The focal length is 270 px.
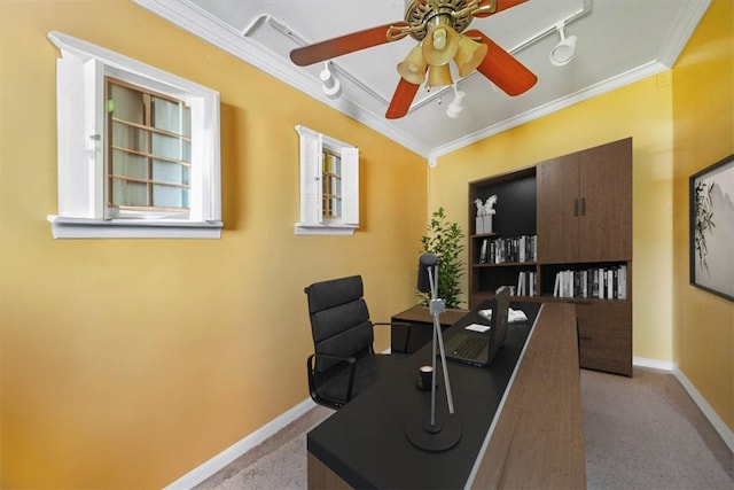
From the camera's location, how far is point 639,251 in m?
2.62

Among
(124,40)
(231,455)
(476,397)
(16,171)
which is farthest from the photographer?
(231,455)

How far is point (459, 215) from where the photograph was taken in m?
3.88

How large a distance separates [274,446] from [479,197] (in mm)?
3406

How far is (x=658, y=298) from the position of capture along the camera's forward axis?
2541 mm

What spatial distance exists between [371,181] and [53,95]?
7.67 feet

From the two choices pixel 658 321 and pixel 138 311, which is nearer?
pixel 138 311

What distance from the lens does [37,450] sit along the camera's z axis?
3.63 feet

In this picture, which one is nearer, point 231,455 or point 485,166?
point 231,455

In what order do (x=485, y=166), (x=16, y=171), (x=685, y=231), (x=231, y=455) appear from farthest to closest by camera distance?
(x=485, y=166) → (x=685, y=231) → (x=231, y=455) → (x=16, y=171)

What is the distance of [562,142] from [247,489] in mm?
4071

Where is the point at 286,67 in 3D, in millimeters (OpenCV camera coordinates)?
(-606, -1333, 2021)

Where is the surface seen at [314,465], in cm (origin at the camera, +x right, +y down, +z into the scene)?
(-13, 55, 67)

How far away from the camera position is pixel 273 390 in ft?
6.39

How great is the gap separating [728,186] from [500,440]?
2.17 meters

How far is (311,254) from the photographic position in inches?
90.1

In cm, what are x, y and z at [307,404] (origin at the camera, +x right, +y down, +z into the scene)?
(-48, 129, 218)

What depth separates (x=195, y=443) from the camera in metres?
1.54

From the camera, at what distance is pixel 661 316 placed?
8.32ft

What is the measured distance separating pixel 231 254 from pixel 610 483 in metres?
2.48

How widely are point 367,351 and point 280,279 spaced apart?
0.84 meters

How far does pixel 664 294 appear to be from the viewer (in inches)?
99.0
